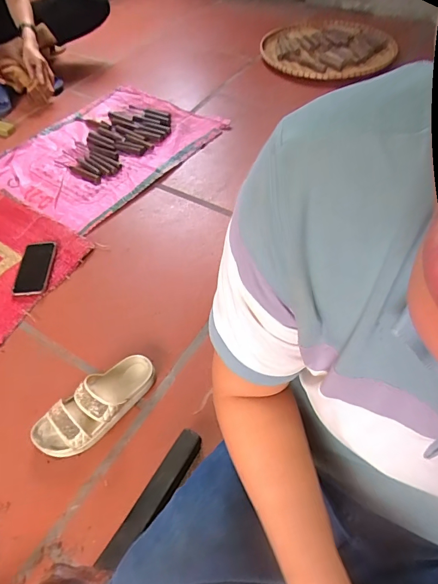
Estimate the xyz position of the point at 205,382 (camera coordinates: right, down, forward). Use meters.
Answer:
(-0.026, 0.166, 0.723)

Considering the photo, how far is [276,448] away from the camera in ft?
1.114

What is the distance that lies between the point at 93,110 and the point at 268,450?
1.281 m

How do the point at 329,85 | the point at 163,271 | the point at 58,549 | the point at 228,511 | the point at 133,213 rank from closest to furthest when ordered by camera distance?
1. the point at 228,511
2. the point at 58,549
3. the point at 163,271
4. the point at 133,213
5. the point at 329,85

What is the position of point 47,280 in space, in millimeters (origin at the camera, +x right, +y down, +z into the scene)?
(-388, -26, 887)

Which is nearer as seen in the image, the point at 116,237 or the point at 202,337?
the point at 202,337

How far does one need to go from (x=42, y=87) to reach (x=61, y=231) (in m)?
0.615

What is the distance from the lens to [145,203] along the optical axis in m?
1.029

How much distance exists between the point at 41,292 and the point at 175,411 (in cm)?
41.5

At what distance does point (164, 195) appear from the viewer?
1053mm

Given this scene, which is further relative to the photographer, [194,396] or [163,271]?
[163,271]

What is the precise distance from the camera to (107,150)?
3.776ft

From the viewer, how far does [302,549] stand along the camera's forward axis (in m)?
0.305

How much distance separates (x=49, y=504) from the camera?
24.66 inches

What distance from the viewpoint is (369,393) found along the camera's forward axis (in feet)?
0.859

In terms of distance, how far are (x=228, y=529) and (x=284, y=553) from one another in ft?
0.235

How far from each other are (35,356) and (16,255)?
0.982ft

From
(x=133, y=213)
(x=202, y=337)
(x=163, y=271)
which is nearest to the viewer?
(x=202, y=337)

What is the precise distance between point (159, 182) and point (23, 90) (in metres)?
0.709

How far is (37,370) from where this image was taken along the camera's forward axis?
76.4cm

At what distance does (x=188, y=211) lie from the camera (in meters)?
1.003

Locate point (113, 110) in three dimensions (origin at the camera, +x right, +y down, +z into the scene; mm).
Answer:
(-347, -599, 1294)
